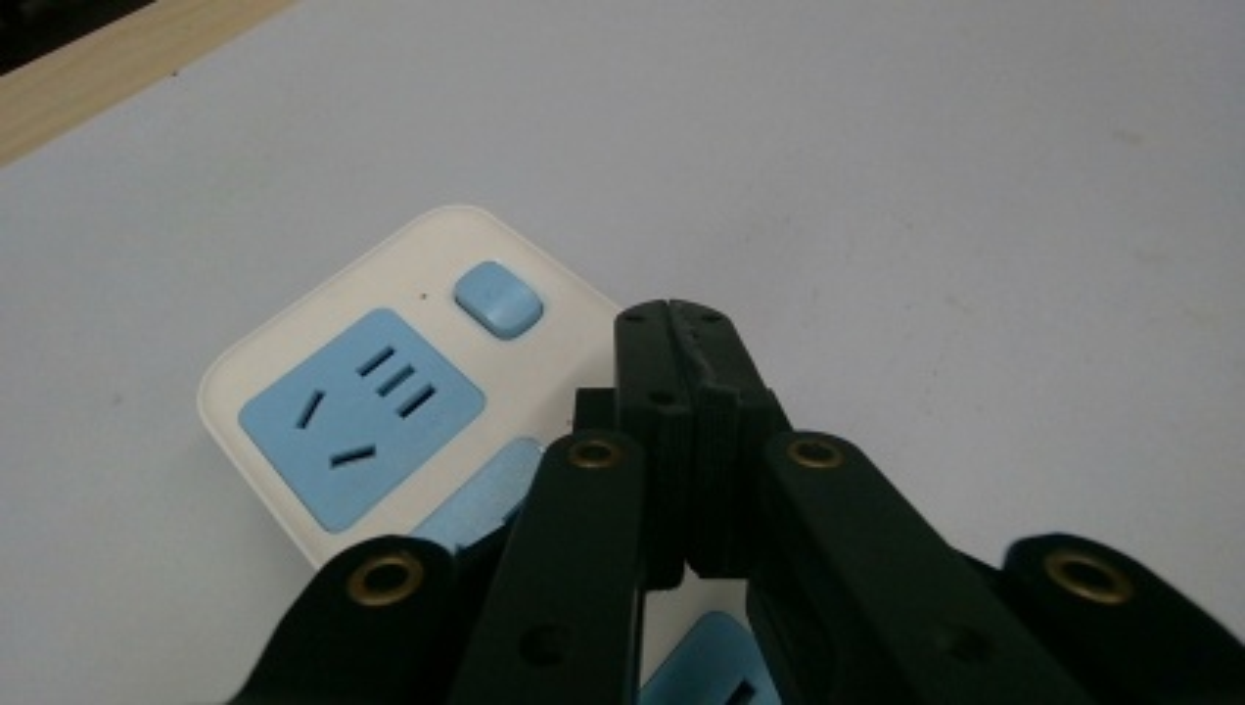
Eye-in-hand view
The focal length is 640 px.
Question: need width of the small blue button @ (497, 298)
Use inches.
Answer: 0.4 in

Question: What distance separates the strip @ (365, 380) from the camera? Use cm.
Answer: 11.8 cm

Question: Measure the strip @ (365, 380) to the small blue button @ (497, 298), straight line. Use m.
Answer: 0.029 m

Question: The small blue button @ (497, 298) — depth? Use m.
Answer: 0.125 m

